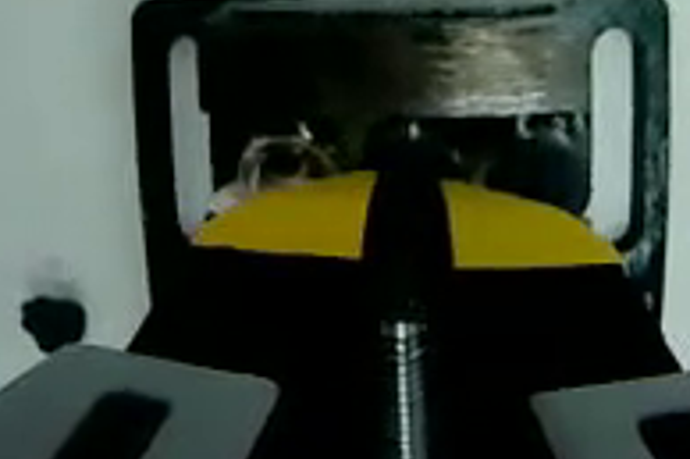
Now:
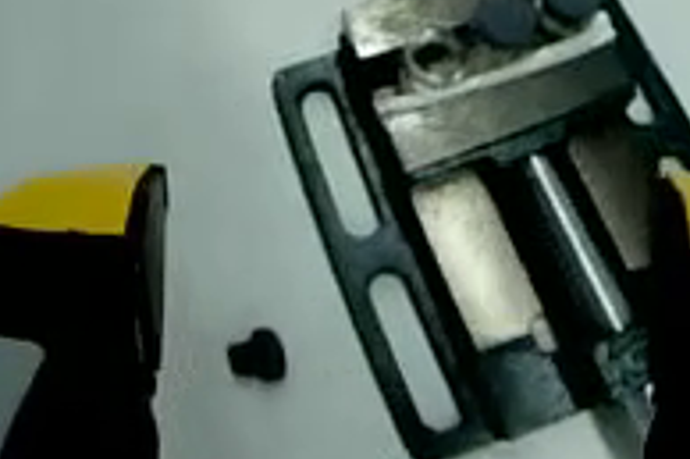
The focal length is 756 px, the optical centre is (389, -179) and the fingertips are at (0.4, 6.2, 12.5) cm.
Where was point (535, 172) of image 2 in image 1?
[393, 331]
